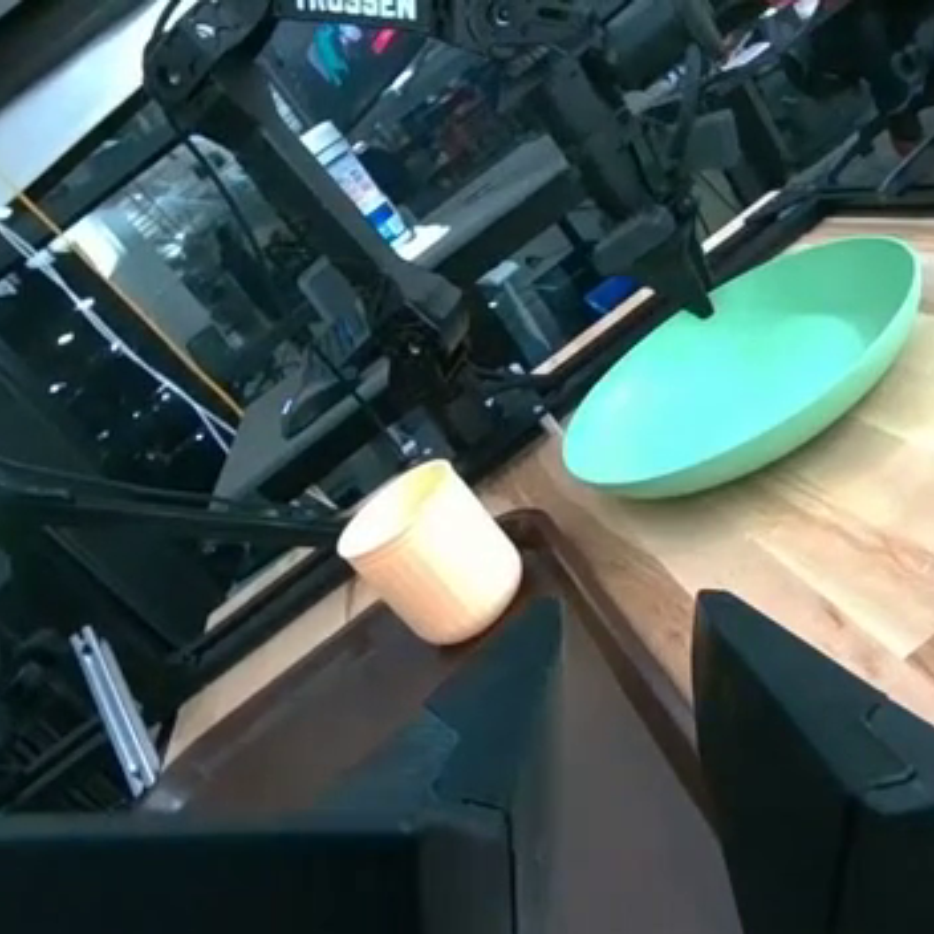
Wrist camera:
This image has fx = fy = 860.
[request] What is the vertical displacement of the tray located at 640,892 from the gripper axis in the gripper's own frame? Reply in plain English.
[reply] In the wrist camera image, the vertical offset of the tray located at 640,892 from the gripper's pointing line is 0.20 m down.
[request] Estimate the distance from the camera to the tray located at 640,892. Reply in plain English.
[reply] The distance from the camera to the tray located at 640,892 is 0.31 m.
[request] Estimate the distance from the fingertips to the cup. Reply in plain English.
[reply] The cup lies roughly 0.40 m from the fingertips.
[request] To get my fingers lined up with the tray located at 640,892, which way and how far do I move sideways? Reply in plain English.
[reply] Compared with the fingertips, the tray located at 640,892 sits off to the side by 0.03 m to the right.
